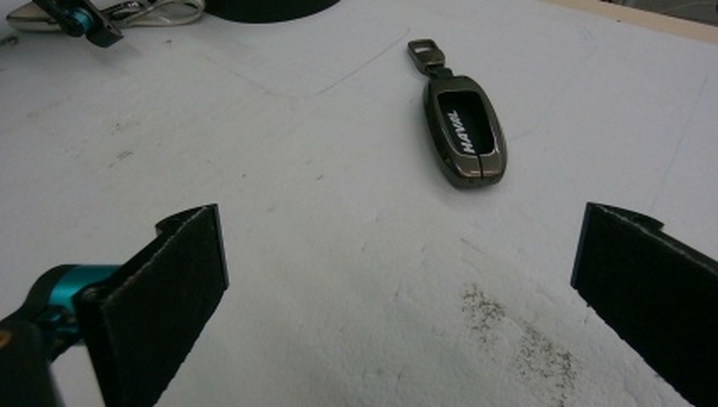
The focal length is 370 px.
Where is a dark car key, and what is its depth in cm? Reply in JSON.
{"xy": [464, 128], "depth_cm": 20.8}
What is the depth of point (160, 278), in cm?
6.8
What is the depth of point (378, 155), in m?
0.215
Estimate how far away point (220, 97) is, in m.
0.260
